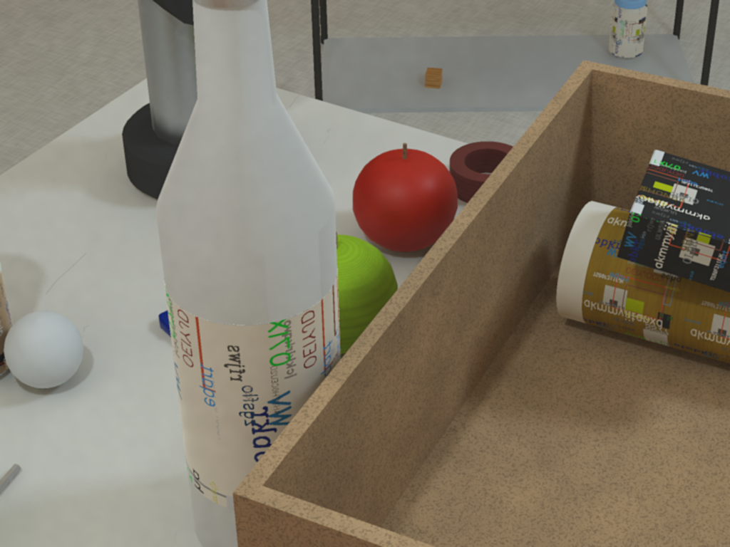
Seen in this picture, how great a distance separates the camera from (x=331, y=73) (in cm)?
263.9

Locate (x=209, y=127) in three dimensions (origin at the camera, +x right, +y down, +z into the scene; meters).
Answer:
(-0.062, -0.058, 0.587)

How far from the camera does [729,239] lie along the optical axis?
737mm

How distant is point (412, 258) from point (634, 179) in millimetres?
143

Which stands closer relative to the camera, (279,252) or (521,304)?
(279,252)

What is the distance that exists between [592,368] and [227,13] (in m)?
0.350

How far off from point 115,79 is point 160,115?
174.6 cm

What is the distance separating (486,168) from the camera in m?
0.990

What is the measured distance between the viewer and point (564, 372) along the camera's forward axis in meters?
0.816

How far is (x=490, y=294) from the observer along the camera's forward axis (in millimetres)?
789

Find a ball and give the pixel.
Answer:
[43, 349]

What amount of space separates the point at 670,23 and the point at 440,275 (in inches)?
86.91

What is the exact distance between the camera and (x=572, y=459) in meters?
0.760

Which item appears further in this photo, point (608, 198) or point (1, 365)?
point (608, 198)

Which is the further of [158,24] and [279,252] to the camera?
[158,24]

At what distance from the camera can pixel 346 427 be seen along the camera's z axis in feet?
2.123

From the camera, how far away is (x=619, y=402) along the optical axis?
2.607 feet

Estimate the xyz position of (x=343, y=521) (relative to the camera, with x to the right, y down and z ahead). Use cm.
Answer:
(-0.8, 9.5, 56.5)
